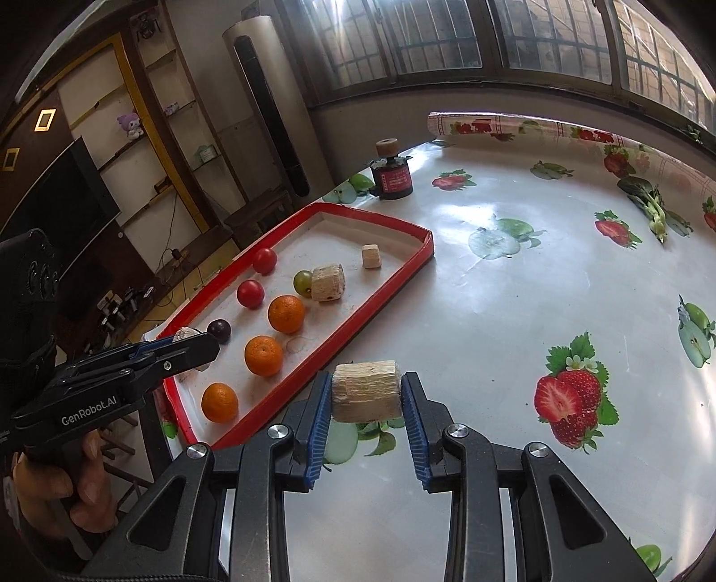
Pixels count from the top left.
Input: Who is nearer to the camera, the surface at x=482, y=221 or the surface at x=317, y=169?
Output: surface at x=482, y=221
Input: distance camera the surface at x=184, y=220
Measure in cm. Number only.
Output: 166.3
Input: Estimate the camera's range to the surface at x=346, y=277. Measure in cm. Number only.
Output: 29.2
Input: Can you see whether the surface at x=249, y=365 or the surface at x=261, y=96 is farther from the camera?
Output: surface at x=261, y=96
Input: is the surface at x=280, y=398 closer than 41 centimetres to the camera
Return a boolean.
Output: True
